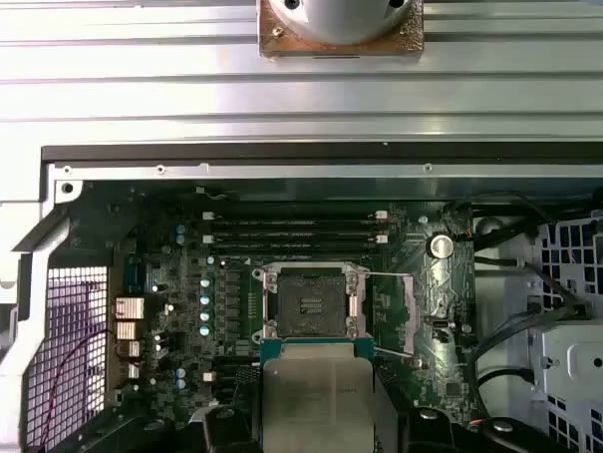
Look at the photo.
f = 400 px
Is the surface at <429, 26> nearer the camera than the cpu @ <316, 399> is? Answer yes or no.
No.
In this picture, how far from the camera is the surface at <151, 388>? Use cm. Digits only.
33.9
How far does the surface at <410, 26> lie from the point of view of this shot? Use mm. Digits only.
376
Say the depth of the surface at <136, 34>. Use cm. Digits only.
38.7
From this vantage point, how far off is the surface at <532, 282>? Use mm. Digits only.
357
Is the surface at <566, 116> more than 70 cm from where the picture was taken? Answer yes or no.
No.
